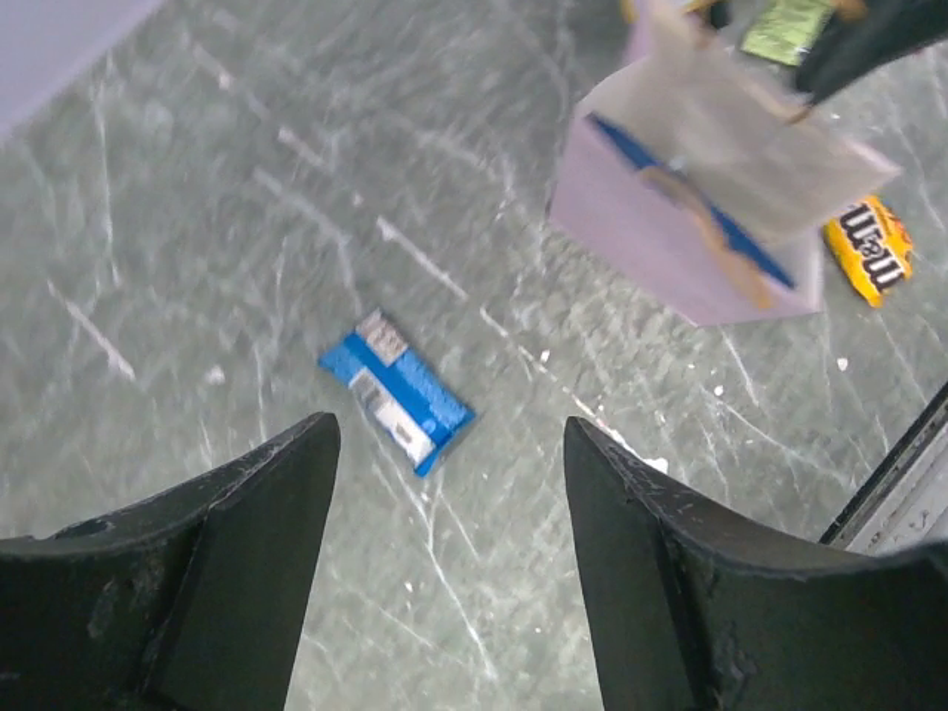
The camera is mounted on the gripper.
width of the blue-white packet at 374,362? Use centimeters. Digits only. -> 5.6
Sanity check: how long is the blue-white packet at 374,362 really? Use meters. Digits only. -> 0.112
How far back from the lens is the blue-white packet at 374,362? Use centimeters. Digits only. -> 43.7
